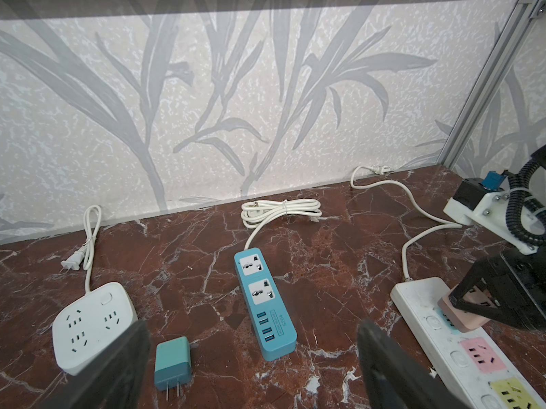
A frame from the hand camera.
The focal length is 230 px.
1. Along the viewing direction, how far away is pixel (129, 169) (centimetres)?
Approximately 47.5 centimetres
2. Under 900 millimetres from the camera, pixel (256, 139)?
Yes
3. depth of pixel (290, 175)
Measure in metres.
Approximately 0.614 metres
